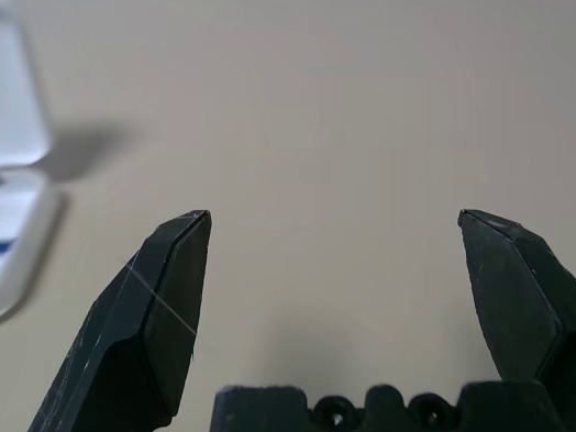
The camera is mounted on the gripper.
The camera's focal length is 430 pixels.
### Please report the distance between the lens and the point at (398, 408). Use cm.
Roughly 6 cm.

### I need to know: is the point at (571, 338) nearer the camera than the point at (61, 292) is? (Y/N)
Y.

### Estimate the real-world distance between the point at (61, 292) and the point at (321, 106). Use cm.
Roughly 19 cm.

### Please report the distance between the lens and the point at (247, 239). Use cm.
Roughly 22 cm.

